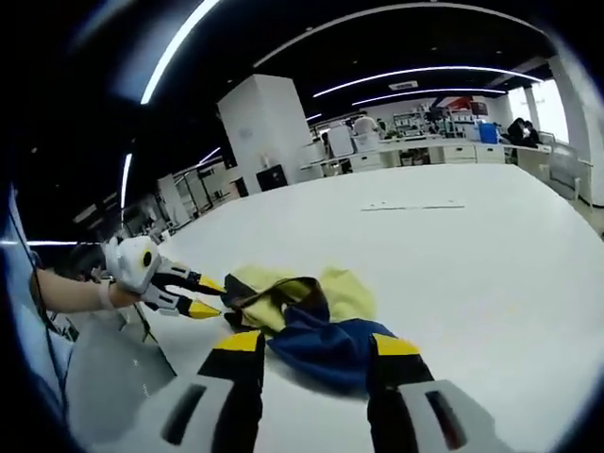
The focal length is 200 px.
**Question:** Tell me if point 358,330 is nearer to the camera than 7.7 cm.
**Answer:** No.

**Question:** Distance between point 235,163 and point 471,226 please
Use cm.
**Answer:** They're about 358.0 cm apart.

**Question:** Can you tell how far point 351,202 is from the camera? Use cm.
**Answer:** Approximately 63.2 cm.

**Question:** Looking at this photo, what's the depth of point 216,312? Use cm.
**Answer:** Close to 24.3 cm.

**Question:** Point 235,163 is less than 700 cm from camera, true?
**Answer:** Yes.

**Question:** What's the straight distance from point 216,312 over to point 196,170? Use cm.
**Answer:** Roughly 645.2 cm in a straight line.

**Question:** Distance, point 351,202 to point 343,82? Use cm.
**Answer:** Close to 482.5 cm.

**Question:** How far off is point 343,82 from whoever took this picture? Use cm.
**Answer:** I'd say 362.1 cm.

